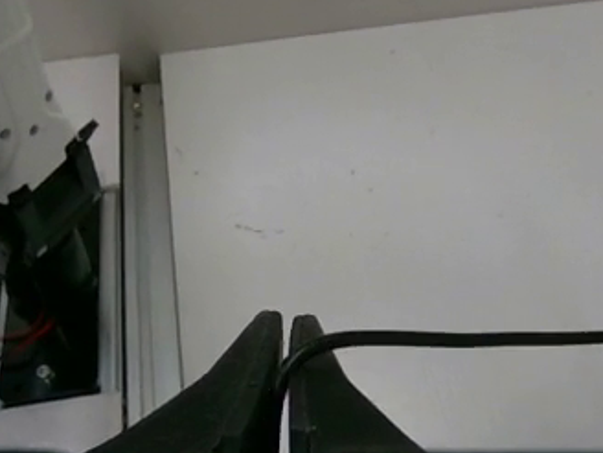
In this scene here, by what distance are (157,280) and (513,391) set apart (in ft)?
0.92

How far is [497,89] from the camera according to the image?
2.314 ft

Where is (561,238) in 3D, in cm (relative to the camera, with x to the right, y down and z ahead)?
(21.0, 1.0, 57.7)

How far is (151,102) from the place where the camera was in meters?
0.72

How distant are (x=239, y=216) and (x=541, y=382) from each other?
0.888 ft

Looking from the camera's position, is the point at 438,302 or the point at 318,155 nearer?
the point at 438,302

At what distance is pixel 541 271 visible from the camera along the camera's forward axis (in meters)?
0.56

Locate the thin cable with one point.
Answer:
(592, 337)

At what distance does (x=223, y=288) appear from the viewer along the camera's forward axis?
559 mm

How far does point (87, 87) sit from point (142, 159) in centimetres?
11.1

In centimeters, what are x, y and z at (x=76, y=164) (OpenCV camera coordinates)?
(-14.3, -3.9, 46.0)

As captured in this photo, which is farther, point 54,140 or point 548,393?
point 548,393

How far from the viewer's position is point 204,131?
0.68 meters

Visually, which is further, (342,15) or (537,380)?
(342,15)

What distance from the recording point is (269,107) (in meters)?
0.70

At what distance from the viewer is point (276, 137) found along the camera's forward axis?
67.1 centimetres

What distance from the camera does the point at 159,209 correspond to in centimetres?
62.2

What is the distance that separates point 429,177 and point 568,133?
0.473 ft
